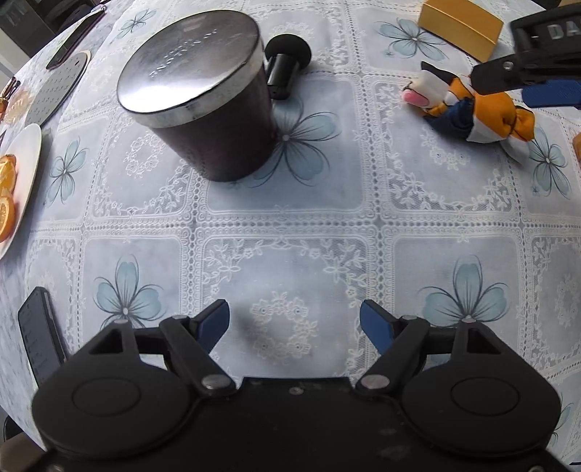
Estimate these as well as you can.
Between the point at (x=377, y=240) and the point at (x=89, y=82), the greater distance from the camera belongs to the point at (x=89, y=82).
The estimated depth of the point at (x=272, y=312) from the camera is 0.171 m.
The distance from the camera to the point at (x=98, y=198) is 0.201 m.
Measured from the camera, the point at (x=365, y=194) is 0.180 m away.
